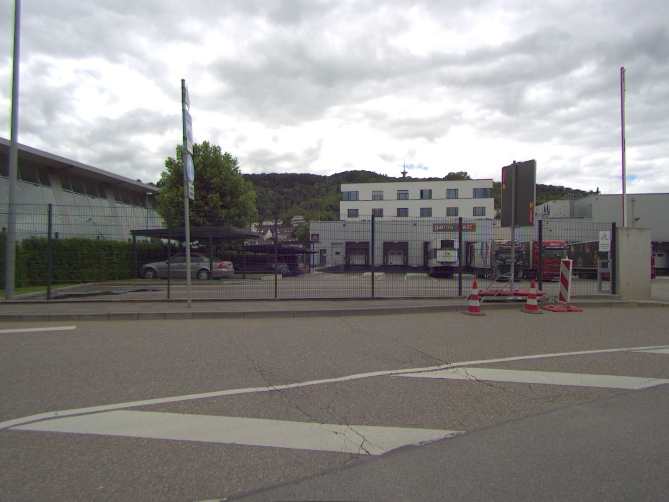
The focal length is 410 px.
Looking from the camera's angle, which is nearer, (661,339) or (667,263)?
(661,339)

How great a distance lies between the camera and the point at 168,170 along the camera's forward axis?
28.9 meters

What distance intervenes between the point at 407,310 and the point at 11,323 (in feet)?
24.6

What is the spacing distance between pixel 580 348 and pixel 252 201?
77.6 feet

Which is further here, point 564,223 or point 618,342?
point 564,223

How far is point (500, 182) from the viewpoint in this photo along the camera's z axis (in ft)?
37.7

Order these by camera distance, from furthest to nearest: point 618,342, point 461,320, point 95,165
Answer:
point 95,165, point 461,320, point 618,342

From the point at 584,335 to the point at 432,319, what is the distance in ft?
8.45

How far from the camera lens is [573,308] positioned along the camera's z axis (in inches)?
410

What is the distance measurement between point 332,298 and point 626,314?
6928 mm

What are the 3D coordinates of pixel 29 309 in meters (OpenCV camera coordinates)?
(-5.67, 1.04, 7.44)

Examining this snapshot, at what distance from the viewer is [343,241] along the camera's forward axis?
59.0 m

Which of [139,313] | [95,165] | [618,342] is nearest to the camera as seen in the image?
[618,342]

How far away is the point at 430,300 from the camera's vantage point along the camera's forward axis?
9865 mm

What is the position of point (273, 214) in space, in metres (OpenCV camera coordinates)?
(-1.52, -0.86, 10.16)

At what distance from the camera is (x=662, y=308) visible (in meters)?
11.0

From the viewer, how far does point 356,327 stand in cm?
742

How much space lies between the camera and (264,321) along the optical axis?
24.9 ft

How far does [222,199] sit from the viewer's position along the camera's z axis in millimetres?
26558

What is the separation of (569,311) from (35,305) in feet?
37.9

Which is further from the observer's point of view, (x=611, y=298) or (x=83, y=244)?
(x=83, y=244)

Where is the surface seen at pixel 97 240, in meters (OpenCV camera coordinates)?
(-10.76, -0.45, 18.27)

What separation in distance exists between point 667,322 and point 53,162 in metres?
43.3
